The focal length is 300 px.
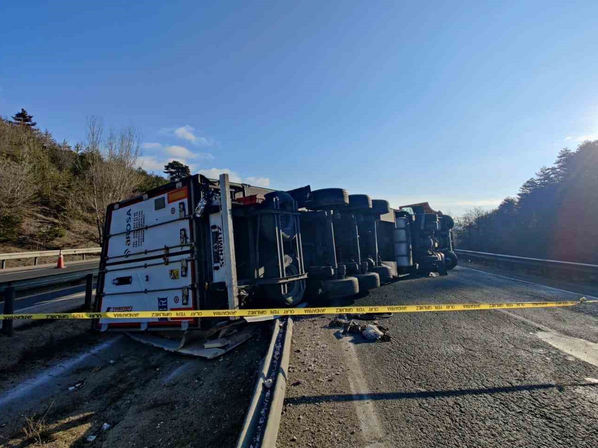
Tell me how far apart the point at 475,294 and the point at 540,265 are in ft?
18.0

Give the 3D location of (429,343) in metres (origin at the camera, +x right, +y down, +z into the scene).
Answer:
(1.86, 1.67, 4.16)

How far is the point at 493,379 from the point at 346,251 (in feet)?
14.6

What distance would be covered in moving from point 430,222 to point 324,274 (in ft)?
19.1

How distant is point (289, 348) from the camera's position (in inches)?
167

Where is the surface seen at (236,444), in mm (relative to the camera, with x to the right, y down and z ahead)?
(-403, 1484, 2170)

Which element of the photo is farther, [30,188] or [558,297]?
[30,188]

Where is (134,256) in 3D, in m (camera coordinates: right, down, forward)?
(-2.89, 0.55, 5.68)

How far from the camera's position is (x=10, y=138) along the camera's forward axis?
28576 millimetres

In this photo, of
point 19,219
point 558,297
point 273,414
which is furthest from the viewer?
point 19,219

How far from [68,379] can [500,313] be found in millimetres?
6847

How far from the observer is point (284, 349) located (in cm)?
392

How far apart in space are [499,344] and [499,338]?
22cm

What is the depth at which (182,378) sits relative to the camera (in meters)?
4.00

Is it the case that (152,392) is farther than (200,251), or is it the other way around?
(200,251)

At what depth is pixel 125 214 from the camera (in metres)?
6.00

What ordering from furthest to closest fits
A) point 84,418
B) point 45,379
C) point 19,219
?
point 19,219
point 45,379
point 84,418

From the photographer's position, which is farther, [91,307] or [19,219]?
[19,219]

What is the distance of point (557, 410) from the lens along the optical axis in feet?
8.16

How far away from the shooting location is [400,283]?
29.1ft

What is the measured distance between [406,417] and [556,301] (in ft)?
19.5

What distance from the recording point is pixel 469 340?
13.7 feet

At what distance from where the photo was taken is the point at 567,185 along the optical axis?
786 inches
